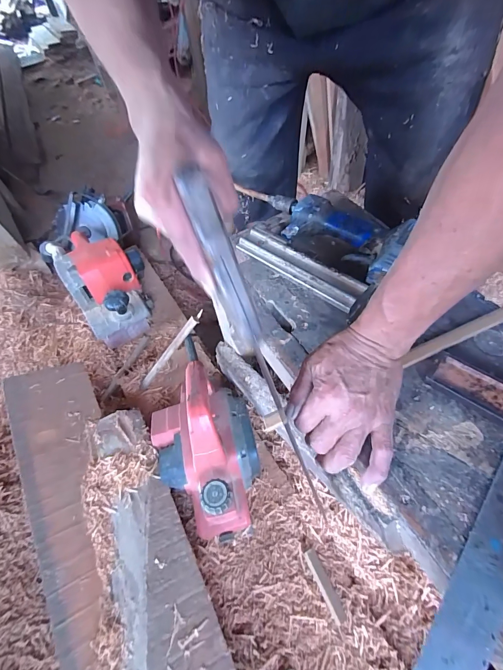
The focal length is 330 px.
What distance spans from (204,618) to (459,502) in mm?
317

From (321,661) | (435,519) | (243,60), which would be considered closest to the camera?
(435,519)

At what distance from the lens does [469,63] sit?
41.9 centimetres

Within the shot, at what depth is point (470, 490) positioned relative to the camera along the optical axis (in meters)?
0.283

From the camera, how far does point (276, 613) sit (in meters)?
0.423

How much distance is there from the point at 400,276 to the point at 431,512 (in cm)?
19.8

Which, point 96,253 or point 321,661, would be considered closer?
point 321,661

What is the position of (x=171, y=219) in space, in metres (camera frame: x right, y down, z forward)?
(-0.061, -0.088, 0.250)

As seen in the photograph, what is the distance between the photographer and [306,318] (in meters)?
0.405

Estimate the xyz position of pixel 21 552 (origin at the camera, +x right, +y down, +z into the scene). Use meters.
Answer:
(-0.328, 0.310, 0.468)

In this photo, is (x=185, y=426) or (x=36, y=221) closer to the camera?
(x=185, y=426)

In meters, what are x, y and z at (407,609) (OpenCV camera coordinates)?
(0.207, 0.365, 0.437)

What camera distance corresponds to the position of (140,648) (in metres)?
0.357

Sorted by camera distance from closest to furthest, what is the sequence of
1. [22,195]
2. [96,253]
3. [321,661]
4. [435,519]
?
[435,519]
[321,661]
[96,253]
[22,195]

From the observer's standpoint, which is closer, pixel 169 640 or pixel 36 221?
pixel 169 640

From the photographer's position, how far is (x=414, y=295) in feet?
0.840

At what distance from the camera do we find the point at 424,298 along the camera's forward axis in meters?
0.254

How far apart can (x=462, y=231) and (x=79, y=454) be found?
56.2 centimetres

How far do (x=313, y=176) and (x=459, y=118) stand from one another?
0.886 meters

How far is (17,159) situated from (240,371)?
2139 mm

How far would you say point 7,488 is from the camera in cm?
51.8

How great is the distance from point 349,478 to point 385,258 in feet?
0.779

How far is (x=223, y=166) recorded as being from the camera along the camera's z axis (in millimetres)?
254
